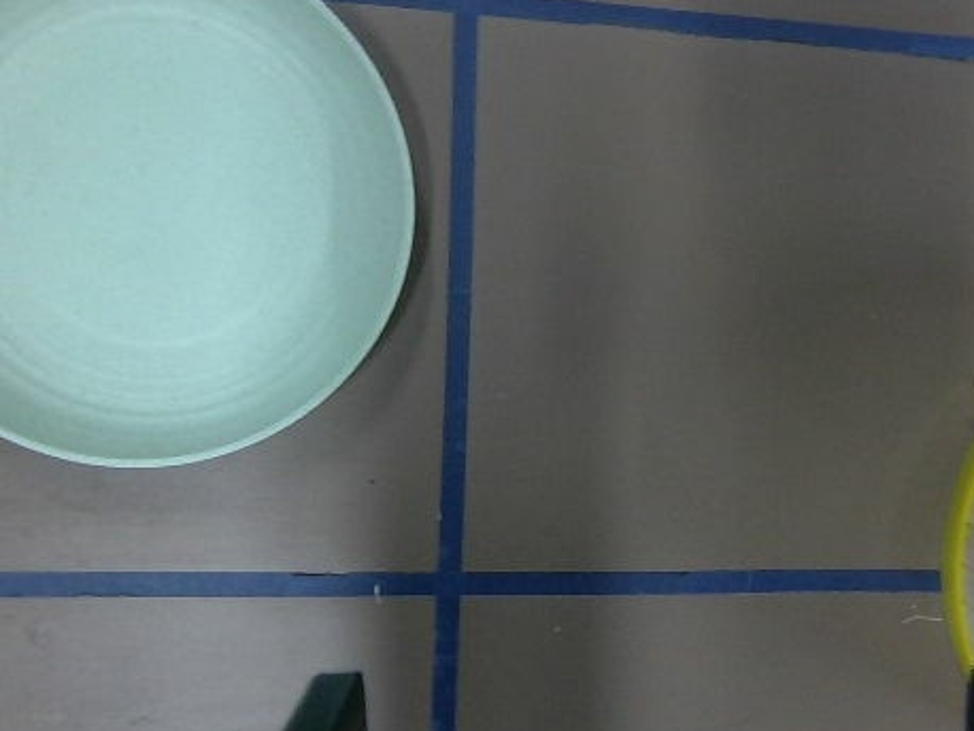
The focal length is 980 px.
Query: Left or right of the gripper: the green plate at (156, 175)?
Result: left
Query: Tell me the distance between the camera and the green plate. Use mm. No need to be exact.
Result: 384
Query: To point directly at the green plate, which way does the arm need to shift in the wrist camera view, upward or downward?
Result: up
